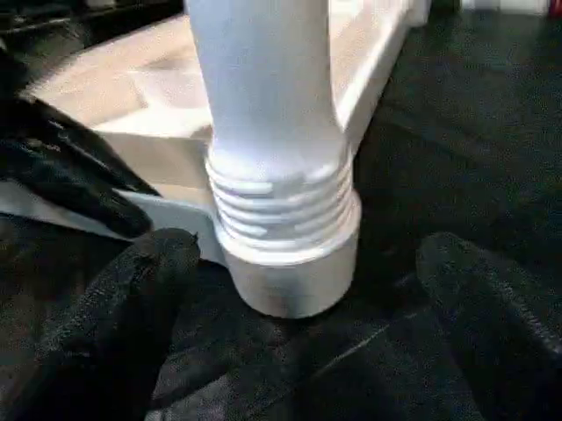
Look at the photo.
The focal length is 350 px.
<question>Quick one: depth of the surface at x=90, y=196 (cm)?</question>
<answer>Estimated at 17.6 cm.</answer>
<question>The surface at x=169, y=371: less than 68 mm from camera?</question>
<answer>Nope.</answer>
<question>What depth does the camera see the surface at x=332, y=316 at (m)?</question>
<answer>Maybe 0.172 m.</answer>
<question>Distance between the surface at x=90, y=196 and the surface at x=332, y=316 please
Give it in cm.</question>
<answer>Around 13.7 cm, point to point.</answer>
